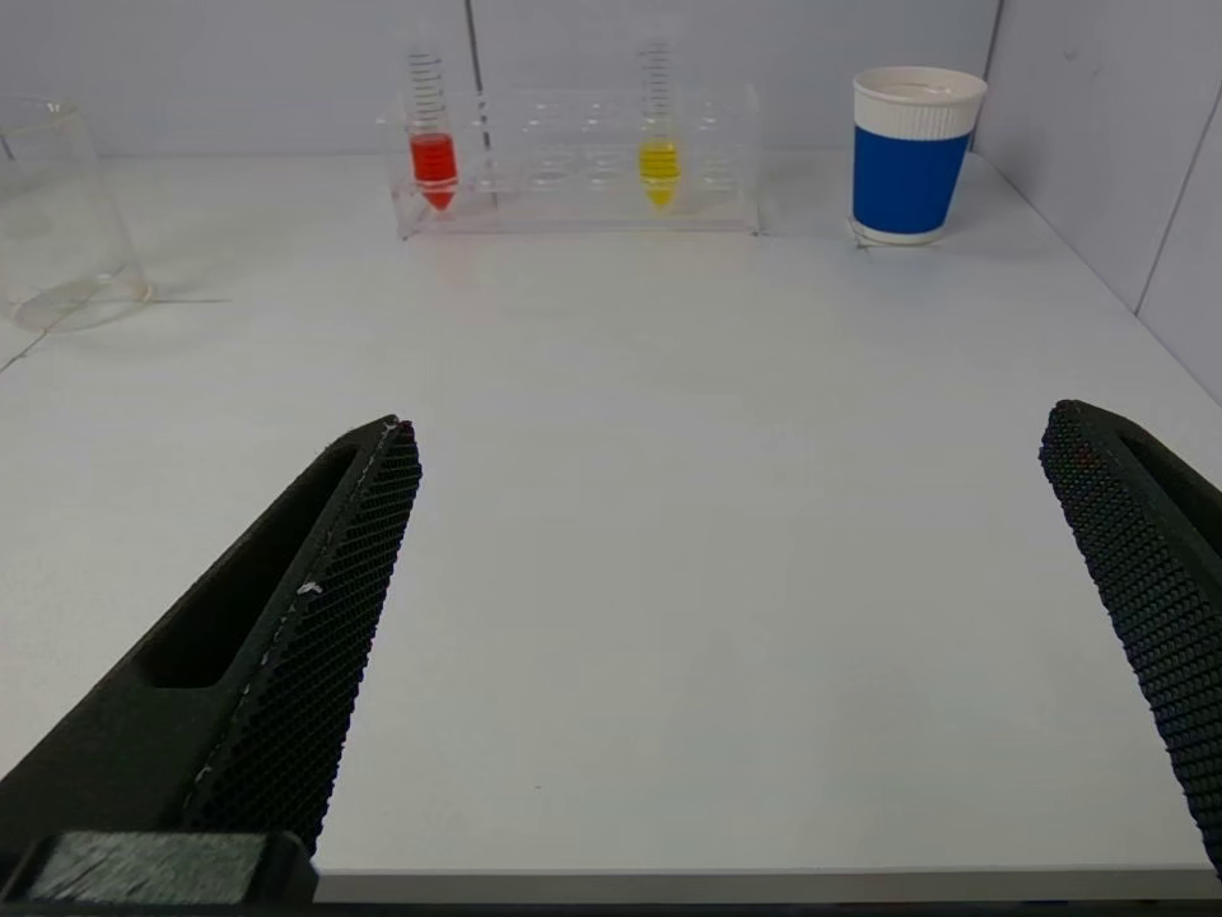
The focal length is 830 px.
1. What's the z-distance of the blue paper cup from the camera, in cm? Leave out the unit.
45.7
2. What is the true length of the blue paper cup, not its size in pixels, in cm? Leave out the unit.
11.1
3. What would you say the width of the blue paper cup is, in cm? Leave out the unit.
6.2
